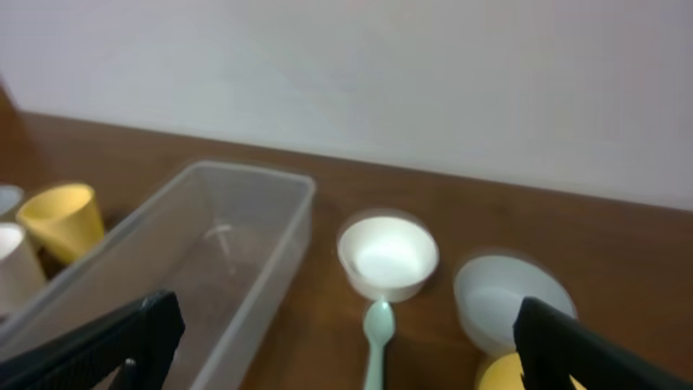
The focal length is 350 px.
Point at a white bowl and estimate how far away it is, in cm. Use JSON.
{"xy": [496, 280], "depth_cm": 41.9}
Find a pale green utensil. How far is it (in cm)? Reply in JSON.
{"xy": [379, 321], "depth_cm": 38.7}
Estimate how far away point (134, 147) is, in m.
0.707
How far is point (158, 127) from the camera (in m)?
0.763
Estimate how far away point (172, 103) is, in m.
0.712
